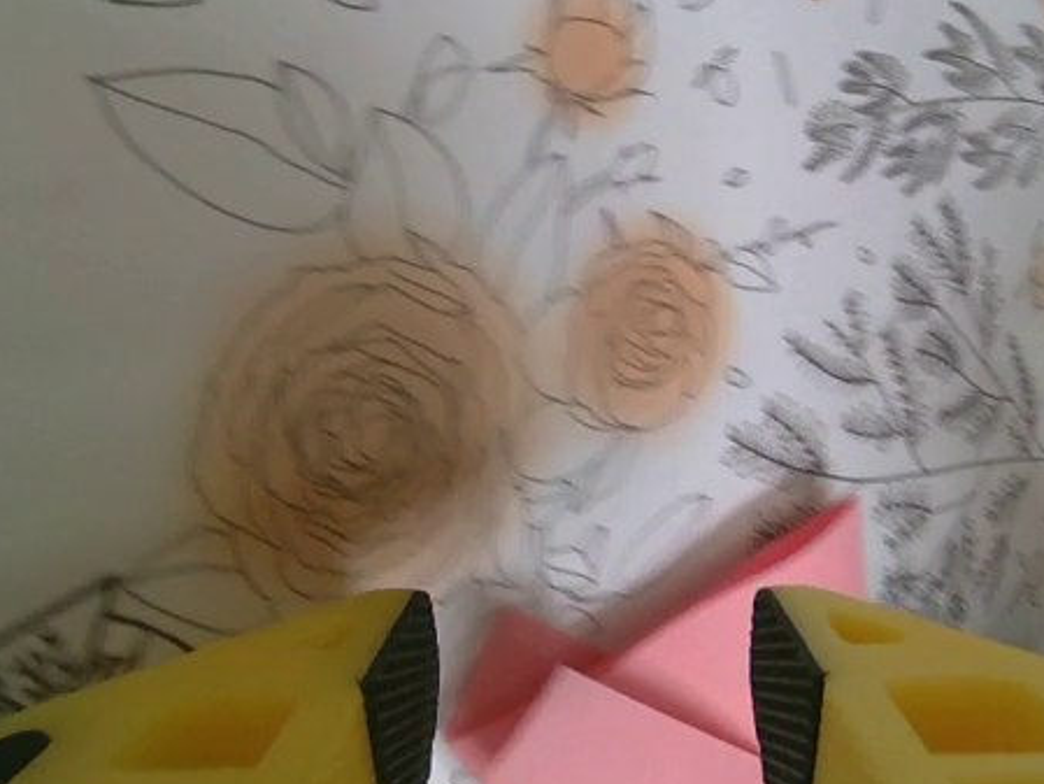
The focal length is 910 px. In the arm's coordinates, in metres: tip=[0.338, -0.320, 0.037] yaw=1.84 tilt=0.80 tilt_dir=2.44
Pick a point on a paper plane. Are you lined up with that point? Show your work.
Paper plane: at (721, 678)
Going straight down, the gripper lands at: (479, 573)
Error right in the picture ≈ 0.040 m
Error up in the picture ≈ -0.025 m
Picture right, in the arm's axes = (cos(yaw), sin(yaw)) = (cos(1.84), sin(1.84)) = (-0.266, 0.964)
Picture up, in the arm's axes = (-sin(yaw), cos(yaw)) = (-0.964, -0.266)
Move = error right × picture right + error up × picture up = 0.040 × (-0.266, 0.964) + (-0.025) × (-0.964, -0.266) = (0.013, 0.045) m
Target = tip + move = (0.338, -0.320) + (0.013, 0.045) = (0.351, -0.275) m
Length of the move = √(0.013² + 0.045²) = 0.047 m
Lined up (within 0.02 m)? 0.047 ≥ 0.02, so no
